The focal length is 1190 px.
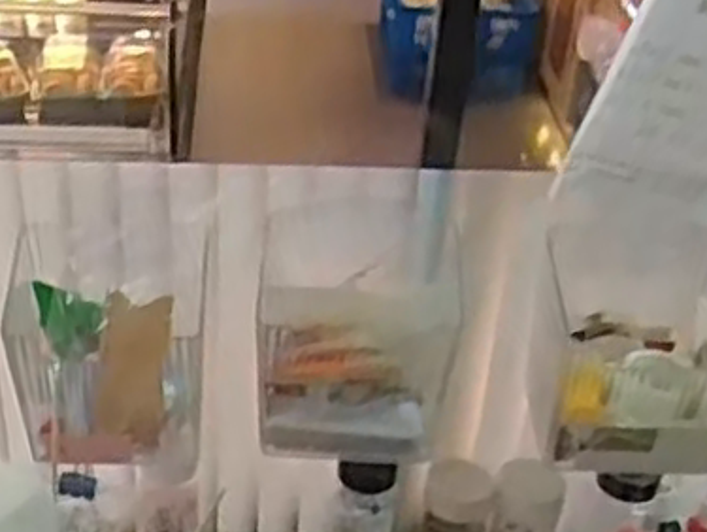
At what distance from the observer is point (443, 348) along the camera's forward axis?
0.658 metres

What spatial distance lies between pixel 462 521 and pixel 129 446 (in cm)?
23.6

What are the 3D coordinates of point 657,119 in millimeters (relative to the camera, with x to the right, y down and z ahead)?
(165, -80, 681)

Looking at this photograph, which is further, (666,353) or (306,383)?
(666,353)

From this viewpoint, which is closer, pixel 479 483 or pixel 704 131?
pixel 704 131

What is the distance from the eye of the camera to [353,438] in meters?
0.681

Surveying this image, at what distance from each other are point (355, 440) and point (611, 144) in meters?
0.219

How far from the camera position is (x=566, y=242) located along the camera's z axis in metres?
0.708

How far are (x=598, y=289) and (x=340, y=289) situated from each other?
0.160m

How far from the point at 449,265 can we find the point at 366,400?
3.94 inches

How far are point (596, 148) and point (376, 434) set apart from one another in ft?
0.665

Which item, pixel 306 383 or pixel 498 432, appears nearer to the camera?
pixel 306 383

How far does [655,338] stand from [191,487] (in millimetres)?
308

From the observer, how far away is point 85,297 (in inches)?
27.89

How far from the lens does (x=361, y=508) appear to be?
781mm

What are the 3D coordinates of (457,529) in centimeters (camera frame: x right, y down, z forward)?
(6.8, 17.4, 79.2)

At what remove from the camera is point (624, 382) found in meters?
0.712

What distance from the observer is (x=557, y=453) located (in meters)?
0.711

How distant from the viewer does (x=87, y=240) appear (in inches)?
27.46

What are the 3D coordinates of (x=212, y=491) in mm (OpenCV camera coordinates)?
(-98, 156, 814)

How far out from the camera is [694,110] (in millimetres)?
675
